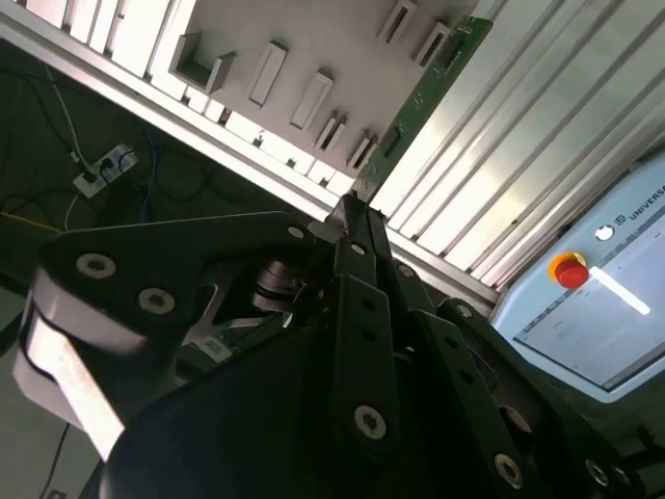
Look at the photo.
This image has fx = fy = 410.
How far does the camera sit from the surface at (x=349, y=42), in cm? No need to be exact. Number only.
36
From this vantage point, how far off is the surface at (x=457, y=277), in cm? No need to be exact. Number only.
49
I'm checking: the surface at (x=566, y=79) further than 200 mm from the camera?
Yes.
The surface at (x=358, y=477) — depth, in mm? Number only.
62
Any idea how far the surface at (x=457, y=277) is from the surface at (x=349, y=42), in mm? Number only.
284
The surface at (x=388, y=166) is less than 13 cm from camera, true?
No.
